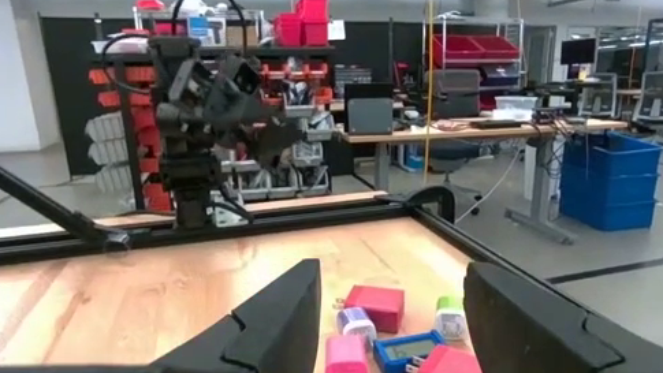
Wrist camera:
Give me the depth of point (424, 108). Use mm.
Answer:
2966mm
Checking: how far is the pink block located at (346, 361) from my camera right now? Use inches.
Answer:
13.3in
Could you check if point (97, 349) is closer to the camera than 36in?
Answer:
yes
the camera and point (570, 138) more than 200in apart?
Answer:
no
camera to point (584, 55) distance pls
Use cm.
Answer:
455.5cm
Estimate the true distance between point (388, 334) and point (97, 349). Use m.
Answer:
0.278m
